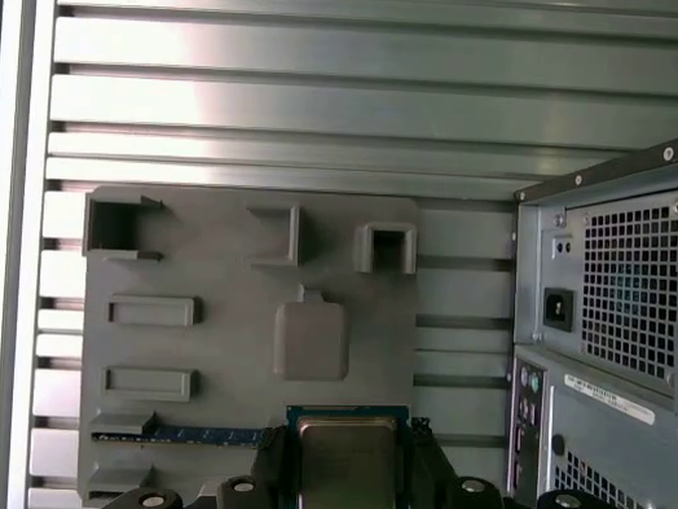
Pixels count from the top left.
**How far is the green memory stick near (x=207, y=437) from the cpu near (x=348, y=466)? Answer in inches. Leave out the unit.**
7.6

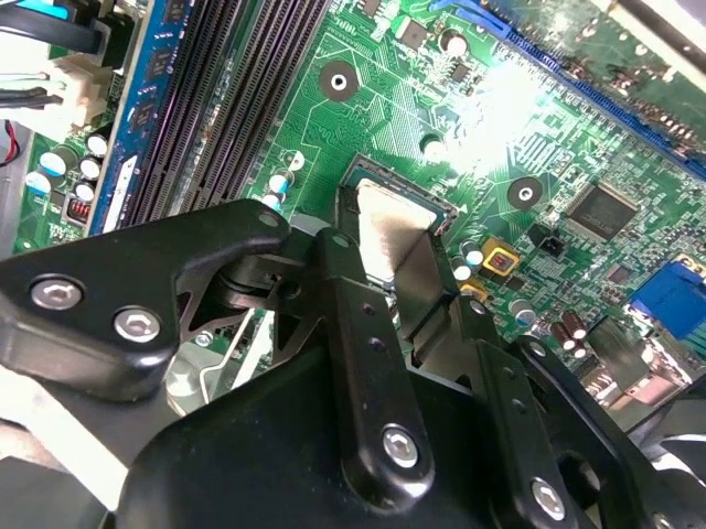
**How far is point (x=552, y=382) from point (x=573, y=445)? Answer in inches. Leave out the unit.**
0.6

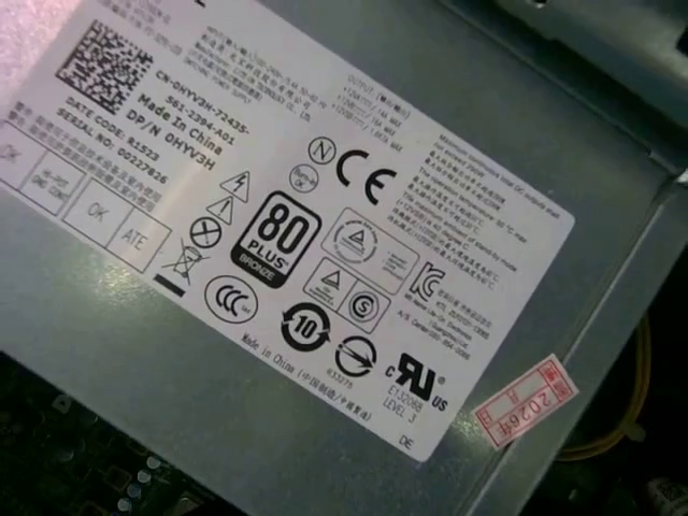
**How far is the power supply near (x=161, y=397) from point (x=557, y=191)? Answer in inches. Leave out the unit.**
2.5

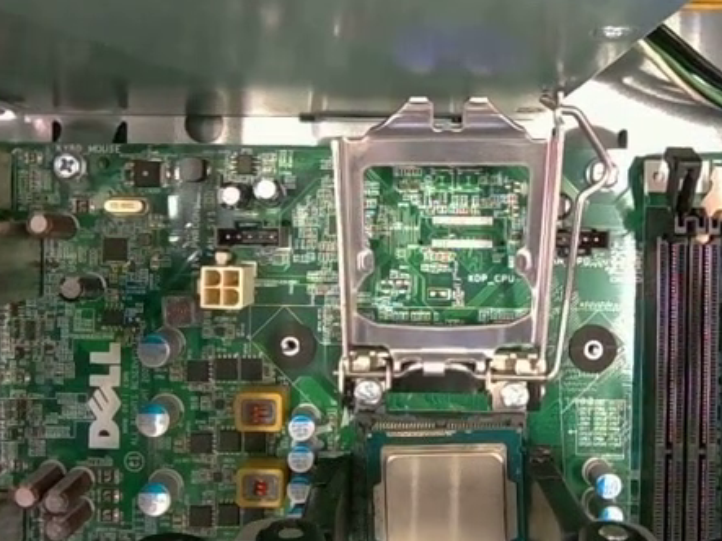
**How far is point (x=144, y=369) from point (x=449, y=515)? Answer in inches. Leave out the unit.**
3.3

